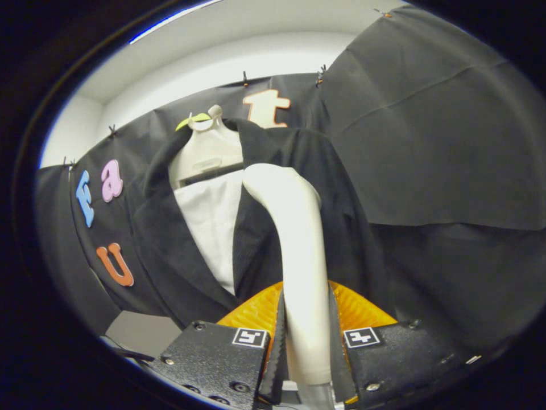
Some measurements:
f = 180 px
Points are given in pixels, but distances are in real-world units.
<question>From the spot at (404, 172), how far is the spot at (199, 308)?</question>
<answer>about 576 mm</answer>
<question>Distance from camera: which is greater, the spot at (227, 262) or the spot at (413, 160)?</question>
<answer>the spot at (413, 160)</answer>
<question>What's the range from the camera to the spot at (199, 308)?</question>
<answer>about 210 mm</answer>
